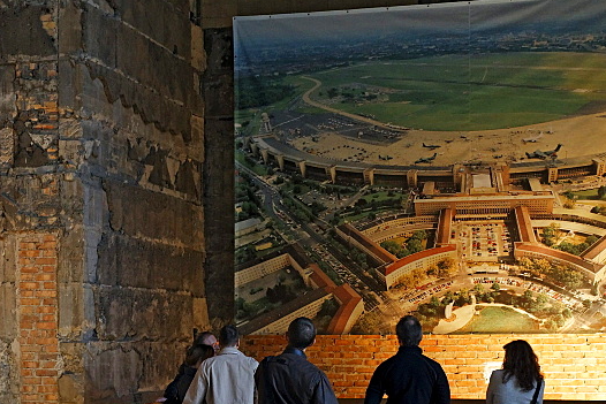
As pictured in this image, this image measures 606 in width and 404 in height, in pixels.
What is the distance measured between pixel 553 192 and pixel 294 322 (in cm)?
539

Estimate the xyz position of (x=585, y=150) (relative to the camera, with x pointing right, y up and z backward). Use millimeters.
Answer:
(2769, 504, -11741)

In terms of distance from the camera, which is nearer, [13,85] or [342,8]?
[13,85]

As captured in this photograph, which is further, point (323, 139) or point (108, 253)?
point (323, 139)

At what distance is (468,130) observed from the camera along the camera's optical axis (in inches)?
474

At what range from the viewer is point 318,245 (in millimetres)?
12363

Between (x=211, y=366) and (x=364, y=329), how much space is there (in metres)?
4.49

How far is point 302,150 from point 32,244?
345 cm

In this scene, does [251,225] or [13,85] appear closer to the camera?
[13,85]

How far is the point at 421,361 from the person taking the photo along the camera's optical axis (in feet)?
24.7

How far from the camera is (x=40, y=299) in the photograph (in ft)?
33.0

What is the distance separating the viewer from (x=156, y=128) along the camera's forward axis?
11.7 meters

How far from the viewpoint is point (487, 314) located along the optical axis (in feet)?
39.0

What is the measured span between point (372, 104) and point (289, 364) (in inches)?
227

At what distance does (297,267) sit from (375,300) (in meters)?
0.89

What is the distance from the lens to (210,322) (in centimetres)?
1281

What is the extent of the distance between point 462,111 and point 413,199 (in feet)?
3.35

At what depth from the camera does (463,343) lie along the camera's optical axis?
1196cm

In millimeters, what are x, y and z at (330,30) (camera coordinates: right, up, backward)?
(283, 1804, -12591)

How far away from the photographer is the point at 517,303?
1181cm

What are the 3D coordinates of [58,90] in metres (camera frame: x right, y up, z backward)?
(-2.10, 0.96, -10.17)
